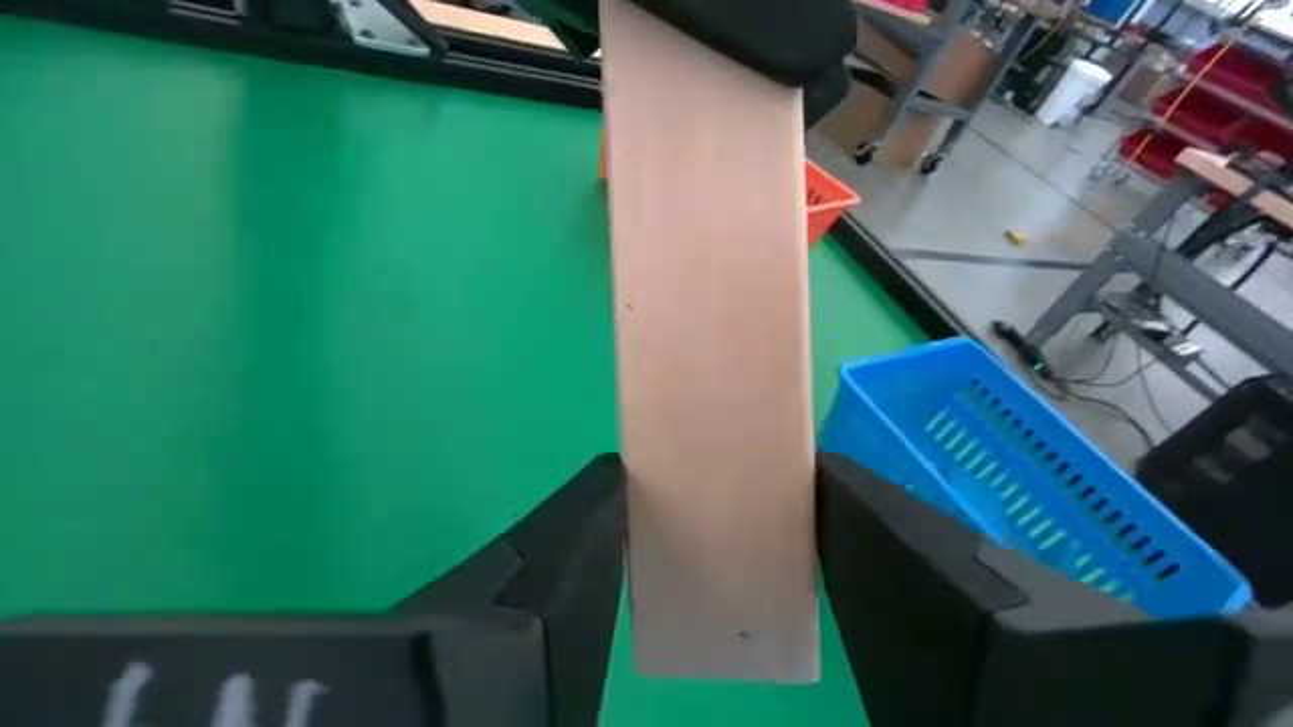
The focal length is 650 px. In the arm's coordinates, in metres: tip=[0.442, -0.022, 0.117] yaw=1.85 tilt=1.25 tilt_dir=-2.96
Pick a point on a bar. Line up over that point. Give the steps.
Bar: pixel (714, 346)
Going straight down, the gripper lands at: (711, 477)
Offset right in the picture ~ -0.008 m
Offset up in the picture ~ 0.003 m
Picture right, in the arm's axes = (cos(yaw), sin(yaw)) = (cos(1.85), sin(1.85)) = (-0.276, 0.961)
Picture up, in the arm's axes = (-sin(yaw), cos(yaw)) = (-0.961, -0.276)
Move = offset right * picture right + offset up * picture up = -0.008 * (-0.276, 0.961) + 0.003 * (-0.961, -0.276) = (-0.001, -0.009) m
Goal = tip + move = (0.442, -0.022) + (-0.001, -0.009) = (0.441, -0.031) m
Length of the move = sqrt((-0.001)**2 + (-0.009)**2) = 0.009 m
Lined up already (within 0.02 m)? 0.009 < 0.02, so yes
